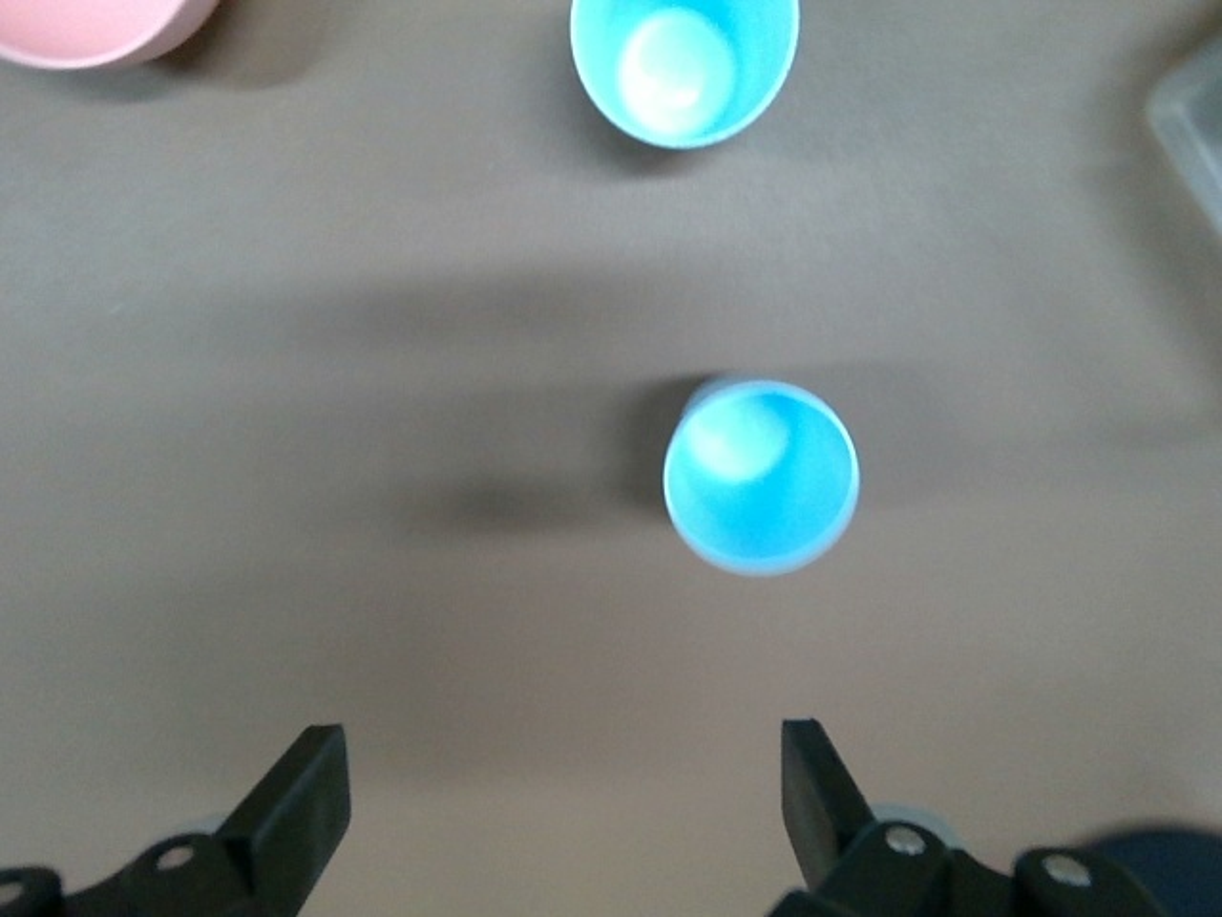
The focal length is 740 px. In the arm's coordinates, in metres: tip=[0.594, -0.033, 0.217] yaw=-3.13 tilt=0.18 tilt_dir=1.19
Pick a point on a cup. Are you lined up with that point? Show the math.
Cup: pixel (680, 71)
Where the gripper would land: (620, 455)
Gap right in the picture ~ 0.028 m
Gap up in the picture ~ 0.179 m
Picture right, in the arm's axes = (cos(yaw), sin(yaw)) = (cos(-3.13), sin(-3.13)) = (-1.000, -0.012)
Picture up, in the arm's axes = (-sin(yaw), cos(yaw)) = (0.012, -1.000)
Move = gap right * picture right + gap up * picture up = 0.028 * (-1.000, -0.012) + 0.179 * (0.012, -1.000) = (-0.026, -0.179) m
Goal = tip + move = (0.594, -0.033) + (-0.026, -0.179) = (0.568, -0.212) m
Distance to move = sqrt((-0.026)**2 + (-0.179)**2) = 0.181 m
Lined up (within 0.02 m)? 0.181 >= 0.02, so no
